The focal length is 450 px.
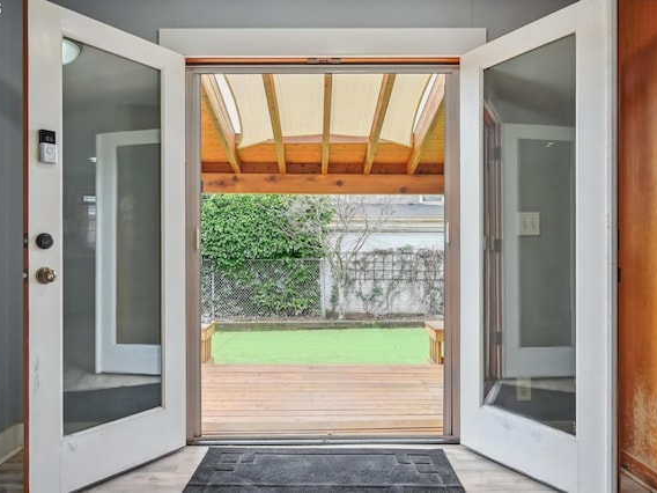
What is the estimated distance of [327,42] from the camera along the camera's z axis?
2.17 m

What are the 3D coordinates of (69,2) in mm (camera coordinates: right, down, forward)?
(-1243, -1170, 2134)

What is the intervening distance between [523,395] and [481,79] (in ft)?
4.74

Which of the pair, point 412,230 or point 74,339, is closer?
point 74,339

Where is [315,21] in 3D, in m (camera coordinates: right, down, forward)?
(-0.07, -1.09, 2.18)

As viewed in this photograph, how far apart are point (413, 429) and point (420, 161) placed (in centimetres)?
377

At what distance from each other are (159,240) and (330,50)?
48.1 inches

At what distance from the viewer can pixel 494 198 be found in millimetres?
2099

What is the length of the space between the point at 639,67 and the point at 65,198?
2.37m

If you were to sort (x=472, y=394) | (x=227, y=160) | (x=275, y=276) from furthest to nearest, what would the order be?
(x=275, y=276) → (x=227, y=160) → (x=472, y=394)

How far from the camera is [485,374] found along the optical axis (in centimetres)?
212

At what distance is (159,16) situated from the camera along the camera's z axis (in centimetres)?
216

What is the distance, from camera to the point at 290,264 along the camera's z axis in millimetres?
6661

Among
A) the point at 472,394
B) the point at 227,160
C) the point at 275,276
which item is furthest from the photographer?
the point at 275,276

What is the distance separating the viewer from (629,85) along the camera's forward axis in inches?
74.8

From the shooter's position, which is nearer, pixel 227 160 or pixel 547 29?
pixel 547 29

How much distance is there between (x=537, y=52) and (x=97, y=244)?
2.06m

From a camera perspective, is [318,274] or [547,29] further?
[318,274]

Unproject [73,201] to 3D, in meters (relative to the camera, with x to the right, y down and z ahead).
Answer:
(-1.04, -0.18, 1.80)

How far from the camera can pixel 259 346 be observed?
5505 mm

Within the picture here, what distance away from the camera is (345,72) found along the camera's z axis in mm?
2296

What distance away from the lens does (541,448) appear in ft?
6.18

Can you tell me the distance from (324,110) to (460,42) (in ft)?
7.25
